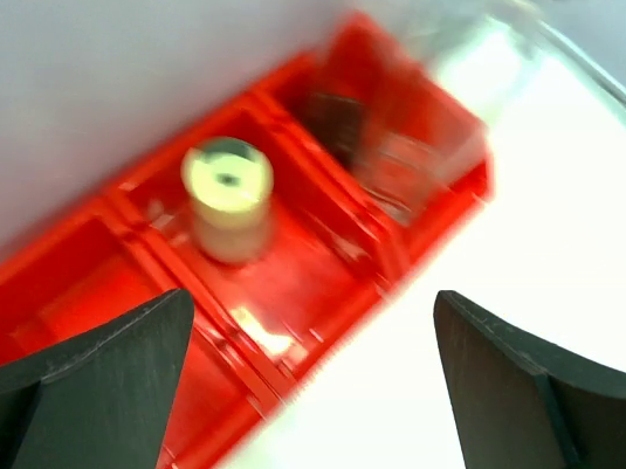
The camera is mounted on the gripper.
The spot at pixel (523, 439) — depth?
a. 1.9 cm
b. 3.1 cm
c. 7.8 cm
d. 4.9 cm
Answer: c
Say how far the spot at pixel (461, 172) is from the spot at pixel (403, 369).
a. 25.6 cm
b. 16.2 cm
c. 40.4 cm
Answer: b
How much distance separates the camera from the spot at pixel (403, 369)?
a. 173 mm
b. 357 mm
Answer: b
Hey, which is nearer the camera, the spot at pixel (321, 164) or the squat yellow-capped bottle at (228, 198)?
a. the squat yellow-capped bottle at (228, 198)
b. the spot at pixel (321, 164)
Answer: a
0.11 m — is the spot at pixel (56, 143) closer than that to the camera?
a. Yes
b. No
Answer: b
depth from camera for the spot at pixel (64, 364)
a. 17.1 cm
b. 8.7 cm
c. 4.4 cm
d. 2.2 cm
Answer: b
